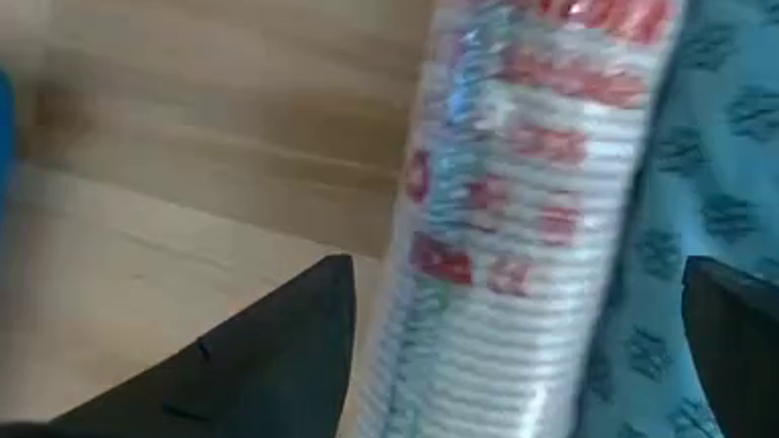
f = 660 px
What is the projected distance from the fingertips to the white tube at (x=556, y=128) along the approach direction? Looks like 1.7 cm.
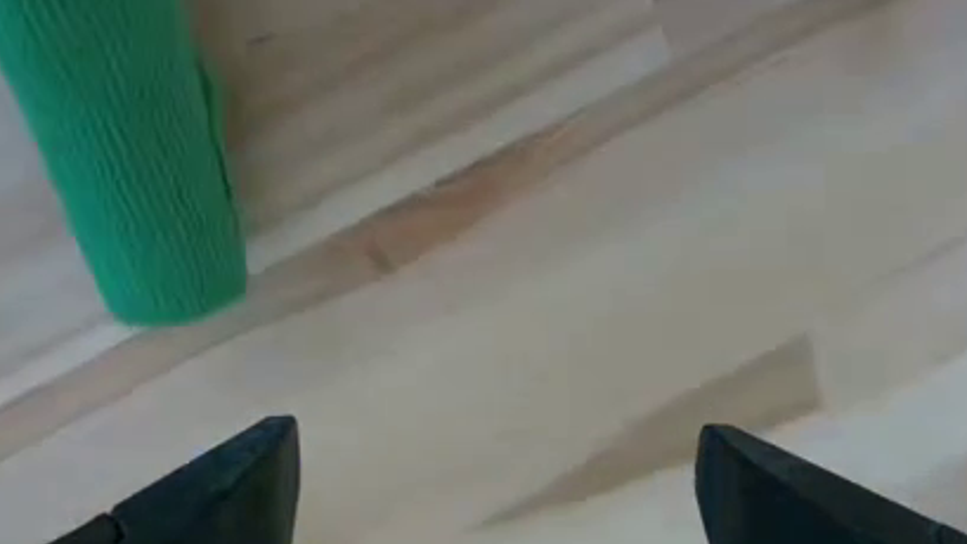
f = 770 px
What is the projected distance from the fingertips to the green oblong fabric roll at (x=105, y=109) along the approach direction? Looks like 4.4 cm.
